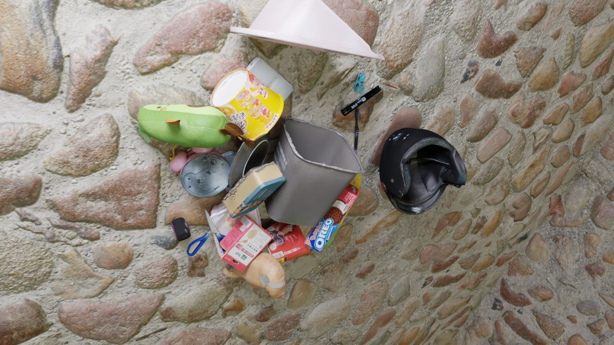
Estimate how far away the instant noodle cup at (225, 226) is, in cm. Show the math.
Edges: (211, 233), (260, 216)
True size ≈ 14.1 cm
Apparent size = √((260 − 211)² + (233 − 216)²) = 52 px
Focal length ≈ 440 px
Distance from the camera = focal length × true size ÷ apparent size = 440 × 14.1 ÷ 52 = 119.3 cm
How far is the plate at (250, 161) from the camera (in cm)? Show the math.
Edges: (267, 134), (226, 189)
True size ≈ 16.8 cm
Apparent size = √((267 − 226)² + (189 − 134)²) = 69 px
Distance from the camera = focal length × true size ÷ apparent size = 440 × 16.8 ÷ 69 = 107.1 cm
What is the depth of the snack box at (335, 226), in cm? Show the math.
Edges: (359, 173), (313, 249)
True size ≈ 26.7 cm
Apparent size = √((359 − 313)² + (249 − 173)²) = 89 px
Distance from the camera = focal length × true size ÷ apparent size = 440 × 26.7 ÷ 89 = 132.0 cm
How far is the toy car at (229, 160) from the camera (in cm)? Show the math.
Edges: (225, 151), (230, 189)
True size ≈ 9.6 cm
Apparent size = √((230 − 225)² + (189 − 151)²) = 38 px
Distance from the camera = focal length × true size ÷ apparent size = 440 × 9.6 ÷ 38 = 111.2 cm
